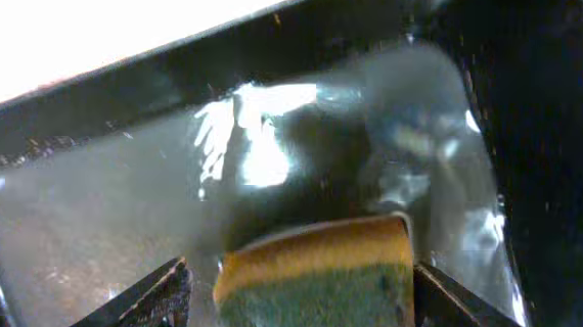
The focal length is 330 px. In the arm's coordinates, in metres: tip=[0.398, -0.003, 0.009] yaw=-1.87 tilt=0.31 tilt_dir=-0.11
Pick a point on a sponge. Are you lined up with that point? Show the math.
Sponge: pixel (316, 285)
Where the gripper would land: (296, 276)
Gap right in the picture ≈ 0.005 m
Gap up in the picture ≈ 0.003 m
Picture right, in the arm's axes = (cos(yaw), sin(yaw)) = (cos(-1.87), sin(-1.87)) = (-0.295, -0.956)
Picture up, in the arm's axes = (-sin(yaw), cos(yaw)) = (0.956, -0.295)
Move = gap right × picture right + gap up × picture up = 0.005 × (-0.295, -0.956) + 0.003 × (0.956, -0.295) = (0.001, -0.006) m
New position = tip + move = (0.398, -0.003) + (0.001, -0.006) = (0.399, -0.009) m
Distance to move = √(0.001² + (-0.006)²) = 0.006 m
Lined up (within 0.02 m)? 0.006 < 0.02, so yes
